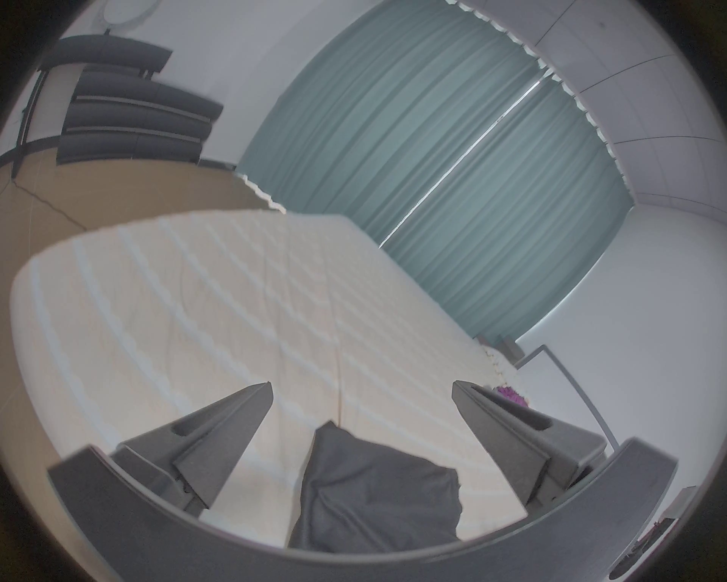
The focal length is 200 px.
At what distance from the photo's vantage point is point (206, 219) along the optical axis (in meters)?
0.321

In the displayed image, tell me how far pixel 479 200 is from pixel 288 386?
1.723m

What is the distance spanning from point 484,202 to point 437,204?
0.389 meters

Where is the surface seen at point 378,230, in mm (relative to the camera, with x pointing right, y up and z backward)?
(123, 501, -1581)

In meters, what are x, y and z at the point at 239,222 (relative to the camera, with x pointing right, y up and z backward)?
(-0.292, 0.165, -0.405)

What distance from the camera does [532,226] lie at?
4.244 ft

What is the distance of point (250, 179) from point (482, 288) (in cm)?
242.9

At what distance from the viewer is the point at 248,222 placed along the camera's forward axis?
0.430m

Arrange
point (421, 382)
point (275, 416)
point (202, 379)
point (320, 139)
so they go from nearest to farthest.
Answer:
point (202, 379), point (275, 416), point (421, 382), point (320, 139)

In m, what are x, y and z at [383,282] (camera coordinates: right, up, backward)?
(0.086, 0.038, -0.838)

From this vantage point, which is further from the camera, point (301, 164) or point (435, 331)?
point (301, 164)

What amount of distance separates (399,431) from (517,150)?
6.529 feet

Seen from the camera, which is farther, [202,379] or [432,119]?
[432,119]

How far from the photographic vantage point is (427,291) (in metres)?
1.693

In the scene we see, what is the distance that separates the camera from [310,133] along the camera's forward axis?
1369mm

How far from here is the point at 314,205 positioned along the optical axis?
5.245ft

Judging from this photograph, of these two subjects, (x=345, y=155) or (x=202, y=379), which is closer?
(x=202, y=379)

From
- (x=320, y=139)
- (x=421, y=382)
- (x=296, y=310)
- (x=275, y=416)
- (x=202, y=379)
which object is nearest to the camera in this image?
(x=202, y=379)

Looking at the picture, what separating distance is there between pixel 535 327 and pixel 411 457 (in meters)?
2.112

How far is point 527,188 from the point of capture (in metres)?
1.197

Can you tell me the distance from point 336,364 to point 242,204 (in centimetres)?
156.8

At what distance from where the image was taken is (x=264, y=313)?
0.293 metres

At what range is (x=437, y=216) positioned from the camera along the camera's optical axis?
57.14 inches
